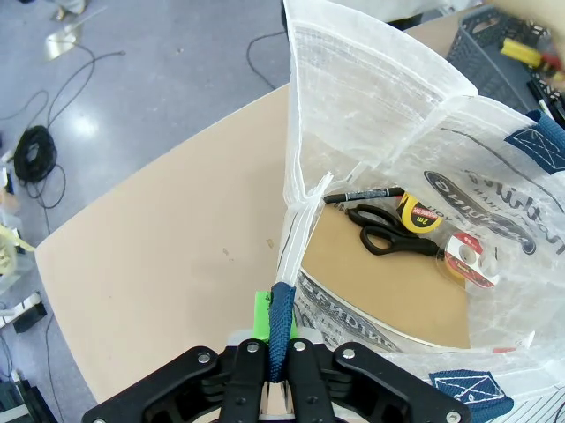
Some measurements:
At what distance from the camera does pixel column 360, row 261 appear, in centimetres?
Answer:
33.7 centimetres
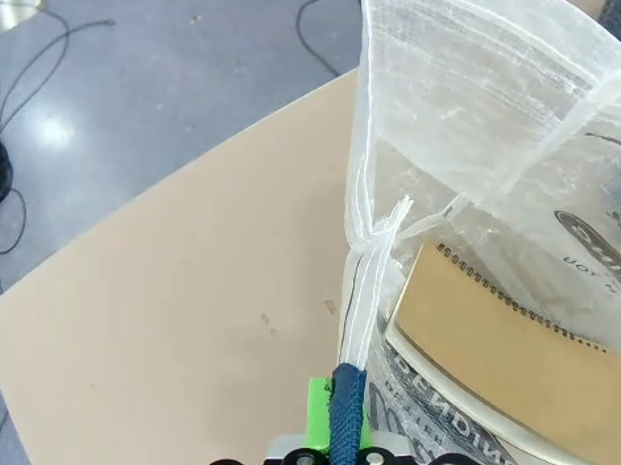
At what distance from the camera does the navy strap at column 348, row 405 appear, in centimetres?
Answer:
11.8 centimetres
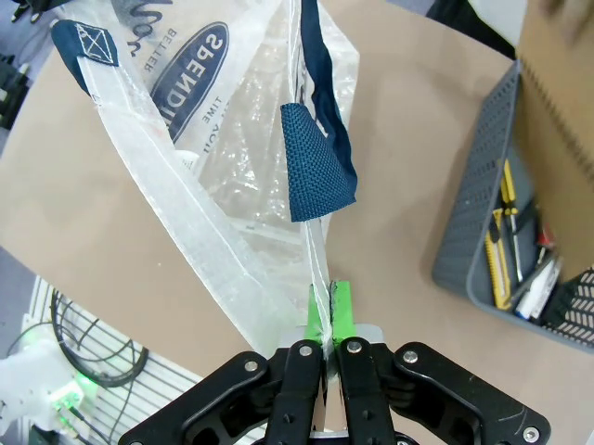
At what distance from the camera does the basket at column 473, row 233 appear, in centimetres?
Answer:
29.4 centimetres
